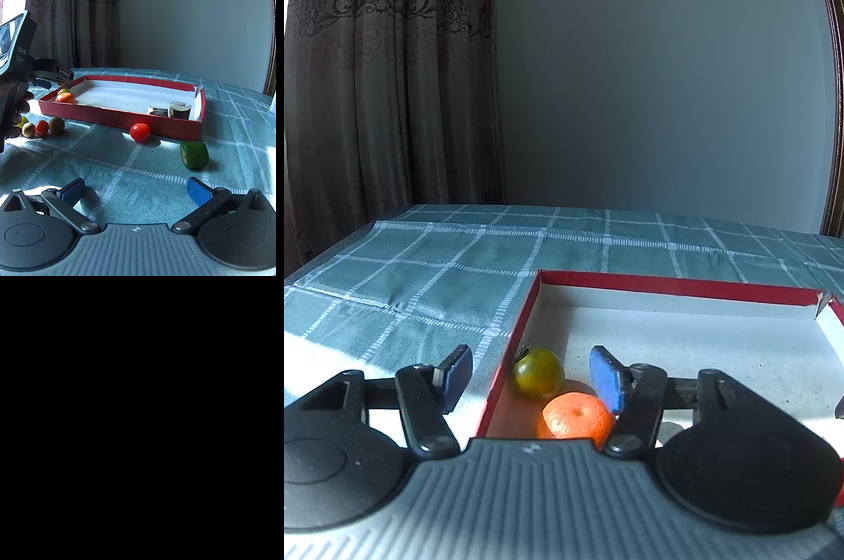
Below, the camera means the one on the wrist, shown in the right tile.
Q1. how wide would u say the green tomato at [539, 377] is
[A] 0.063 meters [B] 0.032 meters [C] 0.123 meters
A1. [B] 0.032 meters

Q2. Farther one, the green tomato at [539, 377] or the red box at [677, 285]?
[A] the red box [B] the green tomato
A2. [A] the red box

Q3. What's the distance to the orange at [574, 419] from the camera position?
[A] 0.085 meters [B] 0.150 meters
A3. [B] 0.150 meters

